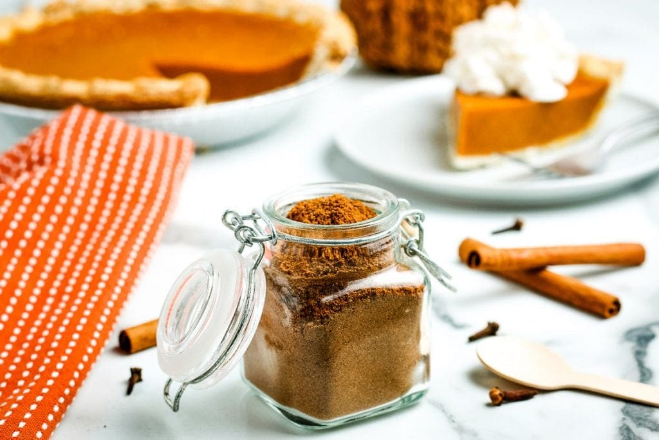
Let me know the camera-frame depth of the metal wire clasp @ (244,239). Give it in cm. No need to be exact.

36

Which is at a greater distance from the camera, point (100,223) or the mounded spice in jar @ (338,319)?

point (100,223)

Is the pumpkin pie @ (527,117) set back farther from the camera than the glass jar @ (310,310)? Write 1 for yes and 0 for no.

1

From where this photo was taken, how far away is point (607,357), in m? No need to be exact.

0.39

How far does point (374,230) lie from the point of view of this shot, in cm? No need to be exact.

35

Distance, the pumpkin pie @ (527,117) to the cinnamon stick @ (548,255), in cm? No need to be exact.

15

